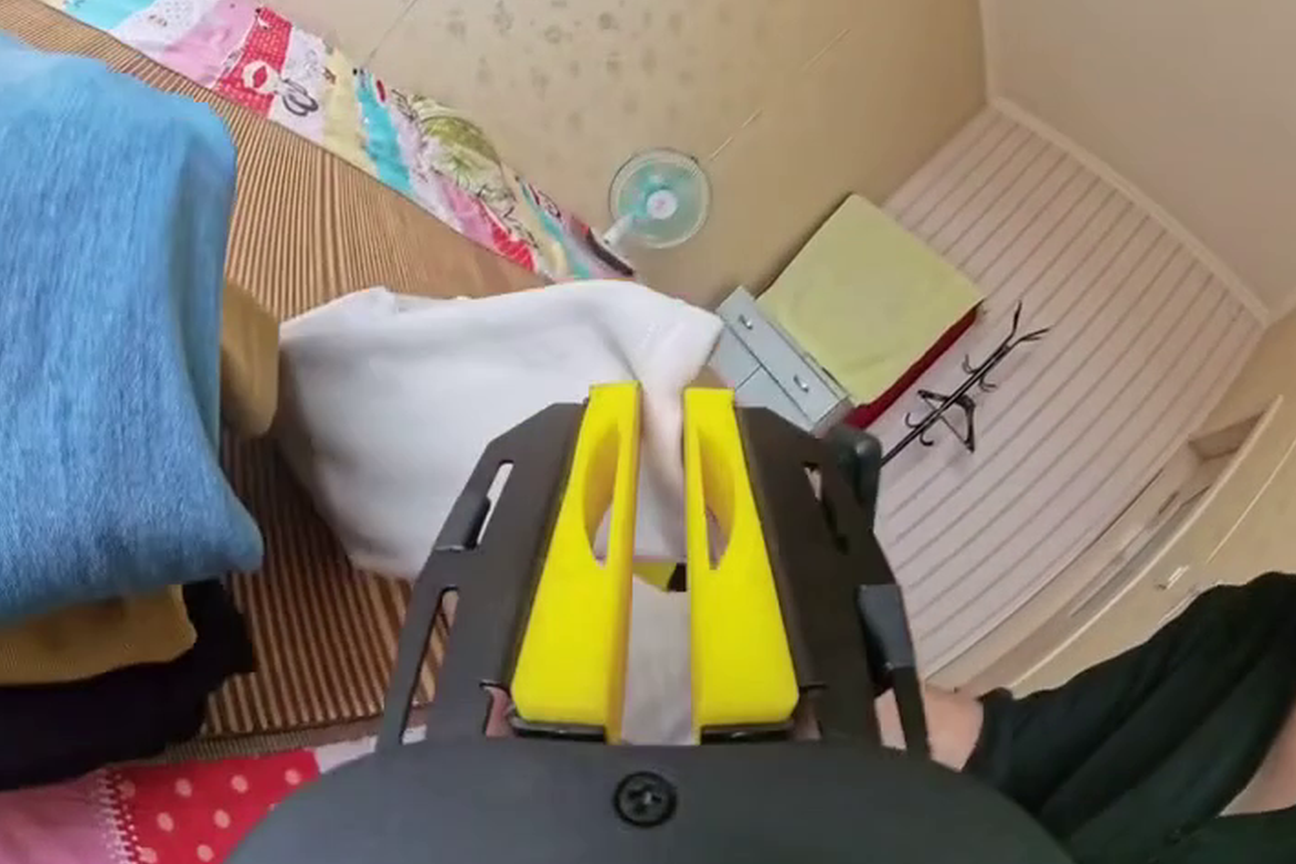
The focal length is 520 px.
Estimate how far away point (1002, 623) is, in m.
2.235
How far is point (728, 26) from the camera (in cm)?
161.5
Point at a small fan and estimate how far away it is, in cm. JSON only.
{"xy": [658, 200], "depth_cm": 170.9}
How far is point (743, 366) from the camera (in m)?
2.589
